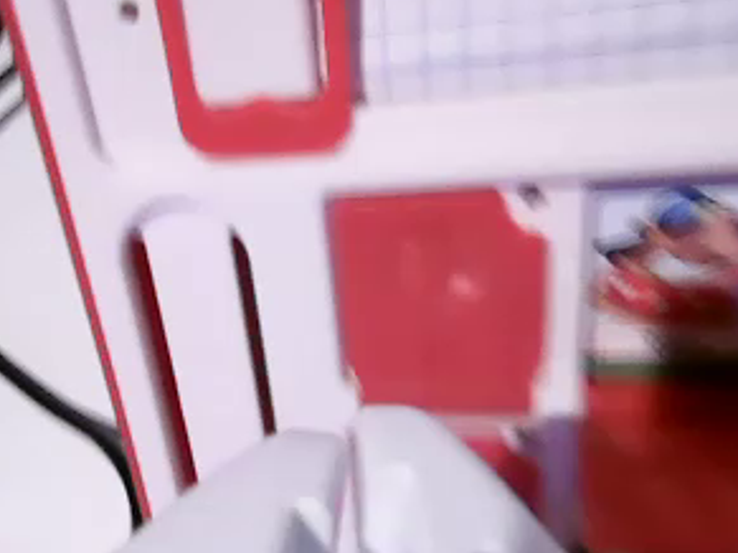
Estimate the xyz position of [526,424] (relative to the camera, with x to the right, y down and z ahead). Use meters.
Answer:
(0.023, 0.022, 0.132)

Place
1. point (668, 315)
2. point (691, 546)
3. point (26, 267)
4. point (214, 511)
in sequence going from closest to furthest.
point (214, 511) < point (691, 546) < point (668, 315) < point (26, 267)

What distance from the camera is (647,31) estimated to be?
0.108 meters

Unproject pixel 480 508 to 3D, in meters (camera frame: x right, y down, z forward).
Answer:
(0.010, 0.022, 0.083)

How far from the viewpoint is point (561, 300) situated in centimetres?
12.4

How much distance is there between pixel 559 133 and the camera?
0.112 metres

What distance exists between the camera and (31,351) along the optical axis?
230 millimetres

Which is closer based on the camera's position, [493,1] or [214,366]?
[493,1]

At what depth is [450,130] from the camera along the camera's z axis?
114 mm

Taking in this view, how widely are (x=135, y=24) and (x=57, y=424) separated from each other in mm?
141

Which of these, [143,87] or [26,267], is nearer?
[143,87]

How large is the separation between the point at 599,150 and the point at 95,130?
0.066m

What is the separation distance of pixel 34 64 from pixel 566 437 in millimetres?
91

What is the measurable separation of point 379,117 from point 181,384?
0.054 m

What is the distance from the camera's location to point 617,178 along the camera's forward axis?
0.116m

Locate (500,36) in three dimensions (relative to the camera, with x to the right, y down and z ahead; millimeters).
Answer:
(15, -28, 110)

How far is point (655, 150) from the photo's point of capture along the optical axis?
0.112 meters

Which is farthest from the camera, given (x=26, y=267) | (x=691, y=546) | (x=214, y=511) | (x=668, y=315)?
(x=26, y=267)

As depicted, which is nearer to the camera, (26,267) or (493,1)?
(493,1)

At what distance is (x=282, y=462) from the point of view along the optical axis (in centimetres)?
8.9

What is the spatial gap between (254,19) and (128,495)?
141 millimetres

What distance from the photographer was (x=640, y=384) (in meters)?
0.130
